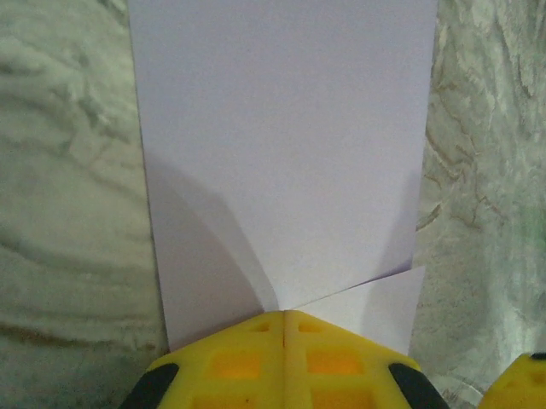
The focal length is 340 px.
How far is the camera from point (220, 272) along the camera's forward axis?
0.260 feet

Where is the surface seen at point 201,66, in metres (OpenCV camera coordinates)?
(-0.015, -0.028, 0.067)

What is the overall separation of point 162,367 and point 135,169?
0.038 meters

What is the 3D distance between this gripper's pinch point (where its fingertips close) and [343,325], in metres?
0.032

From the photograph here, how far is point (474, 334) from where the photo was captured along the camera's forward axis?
0.702 feet

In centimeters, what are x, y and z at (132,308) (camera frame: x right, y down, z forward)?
(-2.9, 2.1, 6.7)

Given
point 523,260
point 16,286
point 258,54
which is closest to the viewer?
point 16,286

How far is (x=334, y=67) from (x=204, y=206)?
0.173ft

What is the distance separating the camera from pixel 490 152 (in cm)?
17.6

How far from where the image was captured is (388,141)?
11.4cm

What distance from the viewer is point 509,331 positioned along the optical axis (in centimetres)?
27.4

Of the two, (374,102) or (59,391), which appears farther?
(374,102)

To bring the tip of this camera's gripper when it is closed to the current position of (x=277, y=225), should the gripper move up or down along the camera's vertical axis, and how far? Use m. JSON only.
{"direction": "up", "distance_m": 0.030}

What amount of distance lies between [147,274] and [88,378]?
2.2cm

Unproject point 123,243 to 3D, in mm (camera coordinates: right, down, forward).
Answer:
(-29, 7, 64)

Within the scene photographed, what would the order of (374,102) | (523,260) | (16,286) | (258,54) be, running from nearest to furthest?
(16,286) → (258,54) → (374,102) → (523,260)

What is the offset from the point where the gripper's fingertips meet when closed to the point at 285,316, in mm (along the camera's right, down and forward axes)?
(1, -7, -8)

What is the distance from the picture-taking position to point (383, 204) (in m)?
0.119

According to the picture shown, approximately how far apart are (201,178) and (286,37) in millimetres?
40

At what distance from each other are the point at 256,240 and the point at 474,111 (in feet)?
0.431

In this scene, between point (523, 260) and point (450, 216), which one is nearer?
point (450, 216)

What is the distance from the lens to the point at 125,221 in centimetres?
6.3

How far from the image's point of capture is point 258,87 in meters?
0.077

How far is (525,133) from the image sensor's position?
0.210 m

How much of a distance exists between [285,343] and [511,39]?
190 millimetres

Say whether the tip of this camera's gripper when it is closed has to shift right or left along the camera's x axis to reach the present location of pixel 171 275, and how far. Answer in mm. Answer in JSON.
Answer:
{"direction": "left", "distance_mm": 24}

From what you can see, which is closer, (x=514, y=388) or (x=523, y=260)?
(x=514, y=388)
